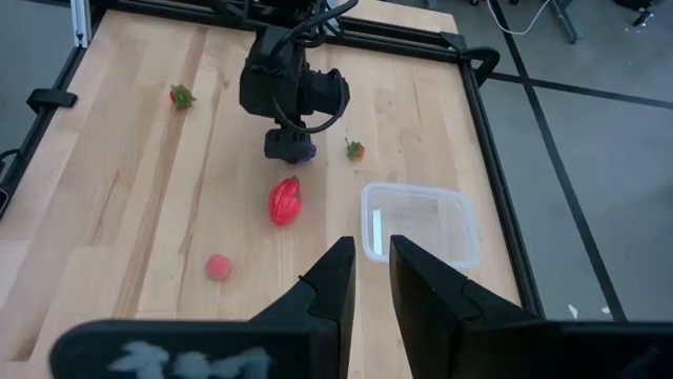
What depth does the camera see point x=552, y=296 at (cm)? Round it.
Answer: Point x=552, y=296 sits about 151 centimeters away.
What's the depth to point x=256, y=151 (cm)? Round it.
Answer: 55 centimeters from the camera.
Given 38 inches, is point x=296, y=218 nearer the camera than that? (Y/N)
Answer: Y
